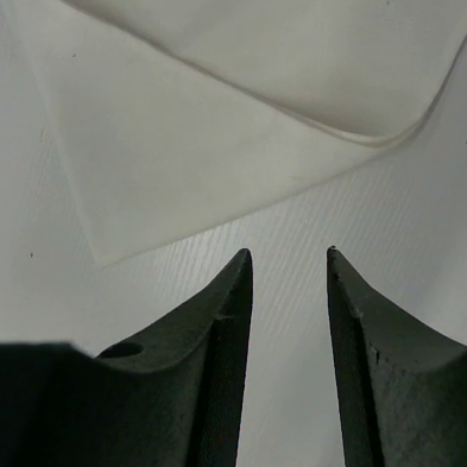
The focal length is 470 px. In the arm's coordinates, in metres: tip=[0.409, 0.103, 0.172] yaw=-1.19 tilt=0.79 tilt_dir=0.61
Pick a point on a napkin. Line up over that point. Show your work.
Napkin: at (248, 35)
Spot straight below the gripper: (343, 198)
Gap right in the picture: about -0.063 m
Gap up in the picture: about 0.107 m
Picture right, in the arm's axes = (cos(yaw), sin(yaw)) = (cos(-1.19), sin(-1.19)) = (0.372, -0.928)
Picture up, in the arm's axes = (-sin(yaw), cos(yaw)) = (0.928, 0.372)
Move = gap right * picture right + gap up * picture up = -0.063 * (0.372, -0.928) + 0.107 * (0.928, 0.372) = (0.076, 0.098) m
Target = tip + move = (0.409, 0.103) + (0.076, 0.098) = (0.485, 0.201) m
Length of the move = sqrt(0.076^2 + 0.098^2) = 0.124 m
Lined up to begin with (within 0.02 m)? 0.124 >= 0.02, so no
